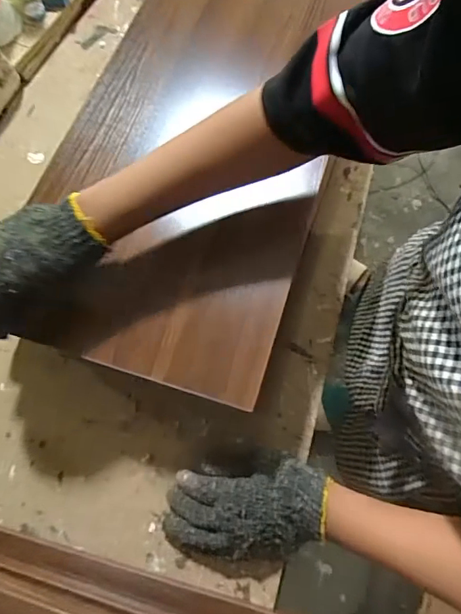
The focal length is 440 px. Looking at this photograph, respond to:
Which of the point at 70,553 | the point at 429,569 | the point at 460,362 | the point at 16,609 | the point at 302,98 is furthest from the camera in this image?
the point at 70,553

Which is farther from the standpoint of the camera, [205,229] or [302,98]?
[205,229]

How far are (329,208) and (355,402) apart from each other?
0.266 m

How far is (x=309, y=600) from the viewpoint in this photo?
3.900 ft

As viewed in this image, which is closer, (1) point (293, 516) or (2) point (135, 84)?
(1) point (293, 516)

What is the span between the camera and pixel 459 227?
0.271 m

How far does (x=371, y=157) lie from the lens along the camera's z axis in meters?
0.359

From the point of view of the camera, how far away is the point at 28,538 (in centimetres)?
52.7

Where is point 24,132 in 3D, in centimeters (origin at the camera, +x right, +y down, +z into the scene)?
(-32.9, -28.6, 69.8)

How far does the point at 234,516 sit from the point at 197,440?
0.101m

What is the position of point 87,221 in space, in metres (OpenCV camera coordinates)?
(-0.125, -0.079, 0.391)

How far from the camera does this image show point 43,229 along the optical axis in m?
0.398

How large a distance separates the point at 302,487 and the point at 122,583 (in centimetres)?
20.7

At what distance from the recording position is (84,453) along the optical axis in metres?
0.553

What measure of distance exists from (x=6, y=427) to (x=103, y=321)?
0.203 m

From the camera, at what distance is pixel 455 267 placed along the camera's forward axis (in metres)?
0.265

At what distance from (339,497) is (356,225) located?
325mm

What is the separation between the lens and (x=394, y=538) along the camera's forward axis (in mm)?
408

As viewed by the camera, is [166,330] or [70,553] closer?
[166,330]

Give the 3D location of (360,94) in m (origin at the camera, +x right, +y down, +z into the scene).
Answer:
(0.096, -0.158, 0.298)

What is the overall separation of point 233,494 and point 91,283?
25.7cm

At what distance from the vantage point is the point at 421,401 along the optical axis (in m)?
0.379

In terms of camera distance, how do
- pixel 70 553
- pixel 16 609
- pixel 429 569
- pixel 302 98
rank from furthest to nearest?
pixel 70 553
pixel 16 609
pixel 429 569
pixel 302 98
